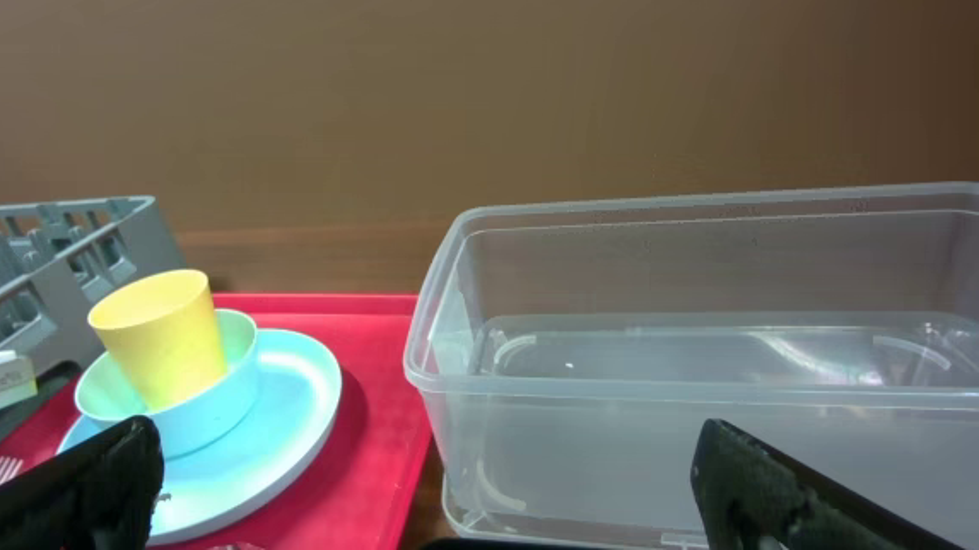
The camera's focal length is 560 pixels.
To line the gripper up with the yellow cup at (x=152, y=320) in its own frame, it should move 16.7 centimeters to the left and 11.1 centimeters down.
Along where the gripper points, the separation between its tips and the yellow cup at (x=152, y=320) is 21.0 centimeters.
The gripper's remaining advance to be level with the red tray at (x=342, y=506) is 14.2 centimeters.
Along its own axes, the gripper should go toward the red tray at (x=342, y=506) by 4.7 centimeters to the left and 18.6 centimeters down.
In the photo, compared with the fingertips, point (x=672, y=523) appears lower.
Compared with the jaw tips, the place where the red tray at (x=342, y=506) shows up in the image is lower.
